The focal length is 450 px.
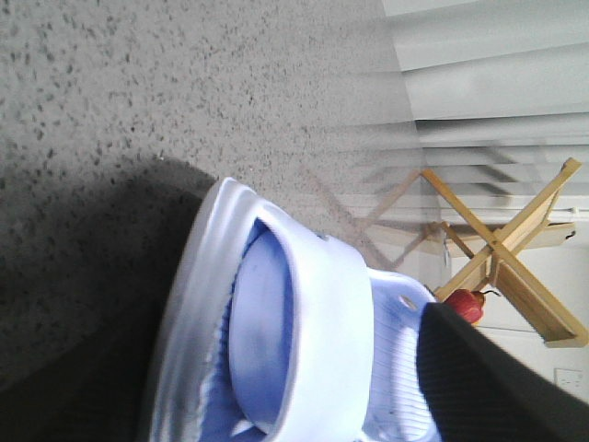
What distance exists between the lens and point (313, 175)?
0.321 metres

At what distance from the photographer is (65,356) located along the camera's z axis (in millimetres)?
81

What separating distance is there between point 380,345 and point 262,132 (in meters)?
0.129

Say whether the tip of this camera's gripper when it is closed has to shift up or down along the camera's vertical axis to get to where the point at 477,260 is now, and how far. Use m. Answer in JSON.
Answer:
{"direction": "down", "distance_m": 0.074}

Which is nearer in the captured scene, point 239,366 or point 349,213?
point 239,366

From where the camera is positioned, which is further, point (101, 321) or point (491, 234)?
point (491, 234)

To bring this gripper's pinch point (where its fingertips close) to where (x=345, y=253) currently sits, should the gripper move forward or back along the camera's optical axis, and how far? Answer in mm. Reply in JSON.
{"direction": "forward", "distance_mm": 30}

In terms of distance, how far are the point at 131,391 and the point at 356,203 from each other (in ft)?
1.187

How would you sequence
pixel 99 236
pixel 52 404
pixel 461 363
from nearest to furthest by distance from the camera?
1. pixel 52 404
2. pixel 461 363
3. pixel 99 236

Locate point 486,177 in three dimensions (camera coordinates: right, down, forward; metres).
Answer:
(0.471, -0.063, 1.124)

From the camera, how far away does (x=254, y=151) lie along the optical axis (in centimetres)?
23.5

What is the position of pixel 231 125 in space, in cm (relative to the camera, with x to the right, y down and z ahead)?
(-3.0, -3.6, 21.3)

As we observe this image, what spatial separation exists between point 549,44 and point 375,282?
545 mm

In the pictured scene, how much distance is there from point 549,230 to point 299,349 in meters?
1.610

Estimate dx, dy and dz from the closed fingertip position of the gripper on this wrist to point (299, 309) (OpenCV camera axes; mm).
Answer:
(2, -5, 1)

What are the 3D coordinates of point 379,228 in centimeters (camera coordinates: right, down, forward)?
(10.2, 3.1, 54.5)

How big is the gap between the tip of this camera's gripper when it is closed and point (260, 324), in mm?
15

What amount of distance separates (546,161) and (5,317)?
1.087 m

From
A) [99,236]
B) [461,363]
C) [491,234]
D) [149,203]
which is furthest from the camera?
[491,234]

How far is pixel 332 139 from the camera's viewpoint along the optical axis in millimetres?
363

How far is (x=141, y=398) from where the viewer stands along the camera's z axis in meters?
0.099

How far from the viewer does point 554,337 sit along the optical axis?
943mm

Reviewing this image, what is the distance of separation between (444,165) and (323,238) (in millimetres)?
1004

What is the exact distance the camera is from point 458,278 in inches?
33.40

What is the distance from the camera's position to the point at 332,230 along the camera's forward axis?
0.369m

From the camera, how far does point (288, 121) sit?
27.7 cm

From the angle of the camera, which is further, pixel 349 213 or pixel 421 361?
pixel 349 213
